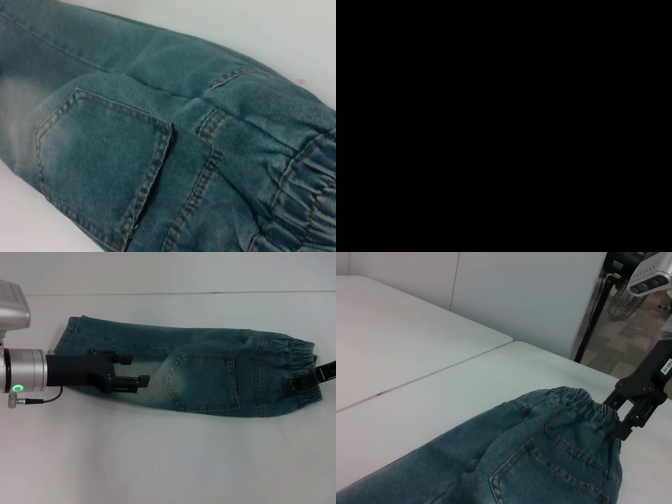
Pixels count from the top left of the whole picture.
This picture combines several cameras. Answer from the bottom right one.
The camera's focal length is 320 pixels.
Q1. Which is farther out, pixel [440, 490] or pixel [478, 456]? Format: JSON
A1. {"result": "pixel [478, 456]"}

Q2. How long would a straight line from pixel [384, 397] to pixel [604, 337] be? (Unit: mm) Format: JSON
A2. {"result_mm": 3791}

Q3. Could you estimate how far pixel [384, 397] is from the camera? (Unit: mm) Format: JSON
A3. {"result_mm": 458}

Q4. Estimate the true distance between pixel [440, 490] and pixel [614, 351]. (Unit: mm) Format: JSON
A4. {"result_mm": 3491}

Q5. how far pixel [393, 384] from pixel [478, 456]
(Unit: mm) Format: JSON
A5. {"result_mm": 206}

